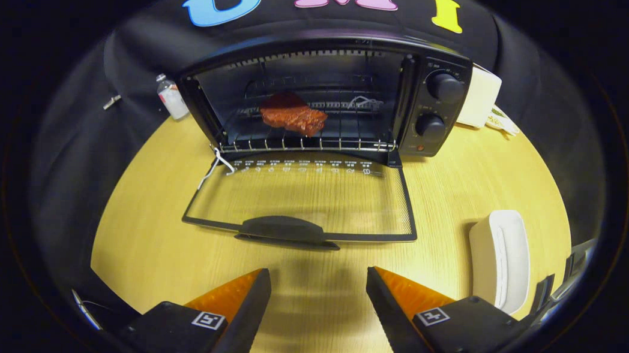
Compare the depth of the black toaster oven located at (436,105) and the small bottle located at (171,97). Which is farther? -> the small bottle
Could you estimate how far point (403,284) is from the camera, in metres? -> 0.099 metres
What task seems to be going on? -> The gripper seems to be putting food into the toaster oven or taking it out.
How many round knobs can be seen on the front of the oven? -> Two
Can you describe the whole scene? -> A black toaster oven with its glass door open sits on a light wooden table, with a reddish-brown piece of food on the rack inside. A small bottle stands to the left and a white container to the right, with dark fabric around the table and colorful letters at the top. Two gripper fingers with orange parts reach in from the bottom.
